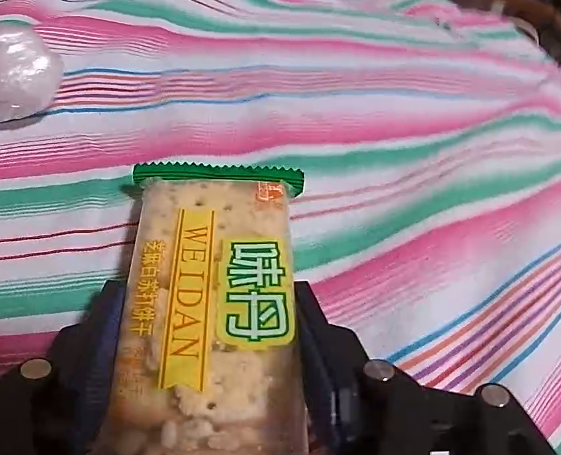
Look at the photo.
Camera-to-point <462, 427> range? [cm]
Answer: Approximately 7.4cm.
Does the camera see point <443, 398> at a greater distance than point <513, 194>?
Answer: No.
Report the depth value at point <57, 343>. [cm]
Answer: Approximately 8.2cm.
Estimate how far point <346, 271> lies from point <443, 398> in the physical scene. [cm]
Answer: Approximately 7.3cm.
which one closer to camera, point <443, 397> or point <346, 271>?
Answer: Point <443, 397>.
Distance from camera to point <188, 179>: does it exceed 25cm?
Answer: No.
